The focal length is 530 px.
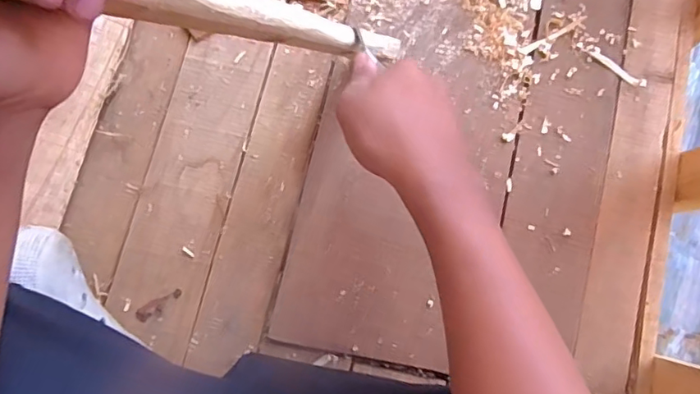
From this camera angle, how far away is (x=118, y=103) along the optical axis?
0.54 meters

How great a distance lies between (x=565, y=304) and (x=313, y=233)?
252 mm

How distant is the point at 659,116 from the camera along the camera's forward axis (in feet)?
1.74

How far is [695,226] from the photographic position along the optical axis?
3.241 feet

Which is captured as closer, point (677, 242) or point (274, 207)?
point (274, 207)

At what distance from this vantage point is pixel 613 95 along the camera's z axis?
52.9 cm

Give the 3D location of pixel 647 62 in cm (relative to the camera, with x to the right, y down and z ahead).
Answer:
(31.0, -14.0, 53.6)

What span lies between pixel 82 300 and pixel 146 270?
84mm

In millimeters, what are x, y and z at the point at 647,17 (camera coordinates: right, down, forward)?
(316, -190, 542)

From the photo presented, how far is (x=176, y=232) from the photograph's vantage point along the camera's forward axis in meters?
0.52

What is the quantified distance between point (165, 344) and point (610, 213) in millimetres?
447

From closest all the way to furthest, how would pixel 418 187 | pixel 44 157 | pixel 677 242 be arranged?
1. pixel 418 187
2. pixel 44 157
3. pixel 677 242

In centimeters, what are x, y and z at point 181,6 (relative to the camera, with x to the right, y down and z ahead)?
(-7.8, -8.8, 24.4)

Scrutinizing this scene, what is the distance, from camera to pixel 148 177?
0.53 m

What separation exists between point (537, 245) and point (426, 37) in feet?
0.79

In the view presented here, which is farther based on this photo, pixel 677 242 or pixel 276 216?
pixel 677 242

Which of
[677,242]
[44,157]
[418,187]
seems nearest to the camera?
[418,187]

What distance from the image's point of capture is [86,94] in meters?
0.51

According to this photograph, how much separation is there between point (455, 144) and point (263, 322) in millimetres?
281

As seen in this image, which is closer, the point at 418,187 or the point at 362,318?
the point at 418,187

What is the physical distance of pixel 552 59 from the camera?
53.6 centimetres

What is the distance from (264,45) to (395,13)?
141mm

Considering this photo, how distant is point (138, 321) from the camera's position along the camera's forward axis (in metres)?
0.51
